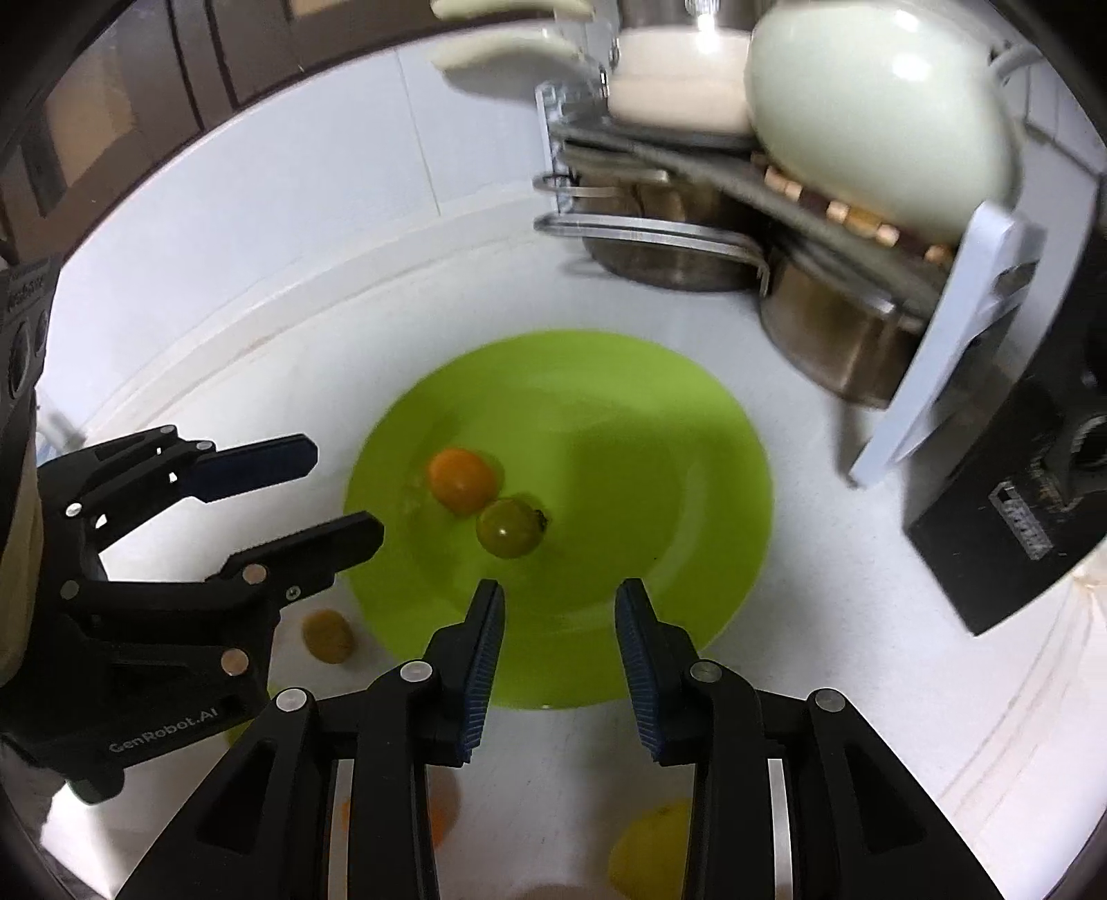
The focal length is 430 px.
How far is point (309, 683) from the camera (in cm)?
17.3
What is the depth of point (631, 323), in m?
0.300
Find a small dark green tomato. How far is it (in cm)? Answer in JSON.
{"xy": [509, 526], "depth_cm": 18.6}
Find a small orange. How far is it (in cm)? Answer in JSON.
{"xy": [459, 479], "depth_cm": 20.1}
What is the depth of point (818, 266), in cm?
18.9
